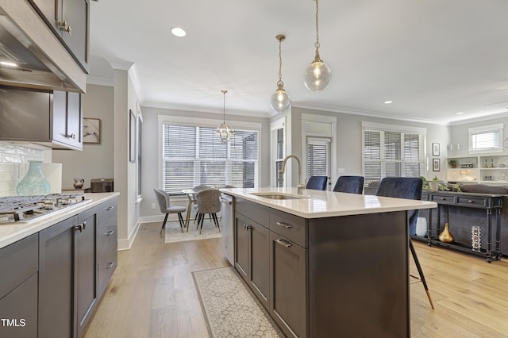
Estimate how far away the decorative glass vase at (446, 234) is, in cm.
327.1
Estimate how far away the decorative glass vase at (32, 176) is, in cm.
183.8
